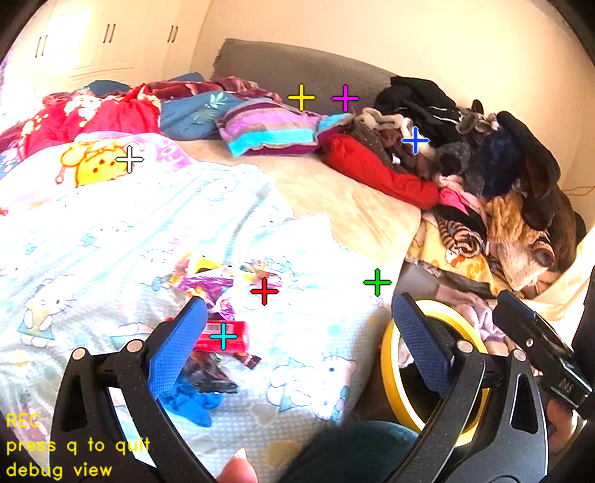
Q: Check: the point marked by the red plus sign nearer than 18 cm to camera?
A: No.
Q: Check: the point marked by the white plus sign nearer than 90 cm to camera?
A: Yes.
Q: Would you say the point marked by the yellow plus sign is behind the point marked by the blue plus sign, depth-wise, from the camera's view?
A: Yes.
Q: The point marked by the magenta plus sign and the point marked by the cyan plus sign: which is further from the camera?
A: The point marked by the magenta plus sign.
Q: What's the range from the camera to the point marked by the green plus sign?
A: 39.6 cm.
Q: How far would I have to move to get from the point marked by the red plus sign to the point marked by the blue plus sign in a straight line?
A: 89.2 cm.
